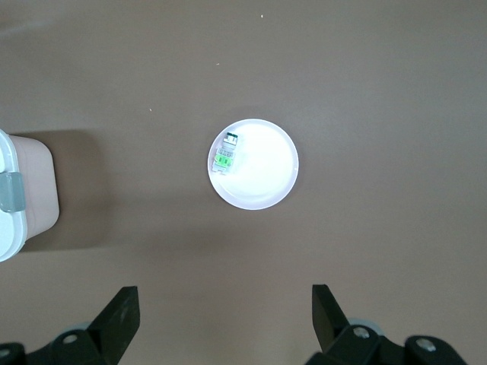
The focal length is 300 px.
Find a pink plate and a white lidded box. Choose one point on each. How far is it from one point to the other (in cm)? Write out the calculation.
Pink plate: at (266, 171), depth ≈ 61.3 cm
White lidded box: at (27, 191), depth ≈ 51.2 cm
Offset across the image ≈ 42.9 cm
Depth offset = 61.3 - 51.2 = 10.1 cm
Distance = √(offset across the image² + depth offset²) = √(42.9² + 10.1²) = 44.1 cm
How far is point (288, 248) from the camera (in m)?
0.63
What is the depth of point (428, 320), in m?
0.64
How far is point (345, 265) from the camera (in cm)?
63.1
